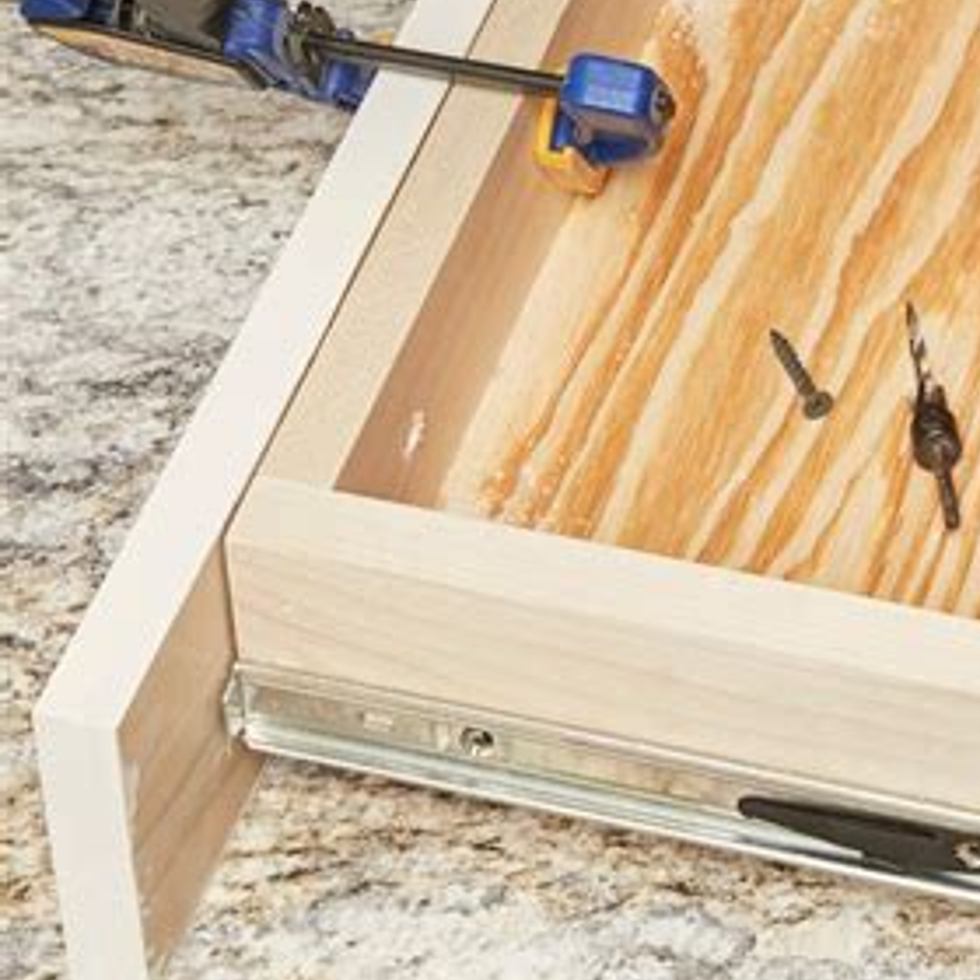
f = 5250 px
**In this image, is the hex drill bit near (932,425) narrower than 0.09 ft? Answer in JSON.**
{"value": true}

